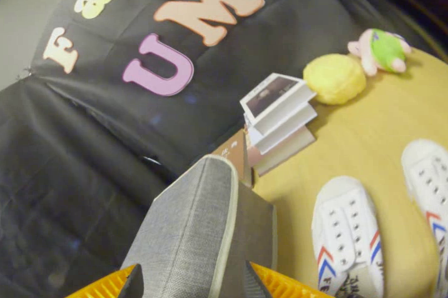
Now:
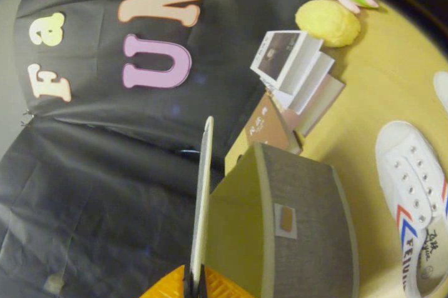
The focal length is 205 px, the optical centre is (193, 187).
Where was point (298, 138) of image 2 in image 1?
[254, 175]
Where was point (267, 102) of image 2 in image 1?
[239, 137]
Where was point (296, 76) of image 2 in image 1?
[275, 119]
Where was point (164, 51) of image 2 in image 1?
[173, 60]
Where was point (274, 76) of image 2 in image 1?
[256, 114]
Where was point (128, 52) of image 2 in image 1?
[142, 49]
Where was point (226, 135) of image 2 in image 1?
[191, 156]
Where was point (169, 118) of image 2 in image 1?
[147, 122]
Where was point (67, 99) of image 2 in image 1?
[67, 70]
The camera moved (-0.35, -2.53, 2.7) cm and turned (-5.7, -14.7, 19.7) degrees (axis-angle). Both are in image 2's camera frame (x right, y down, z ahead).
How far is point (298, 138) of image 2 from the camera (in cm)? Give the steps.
In image 1: (254, 175)
Lens distortion: too large to triangulate
Estimated depth ≈ 42.5 cm
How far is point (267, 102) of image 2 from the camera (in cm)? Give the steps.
In image 1: (239, 137)
Lens distortion: too large to triangulate
Estimated depth ≈ 53.5 cm
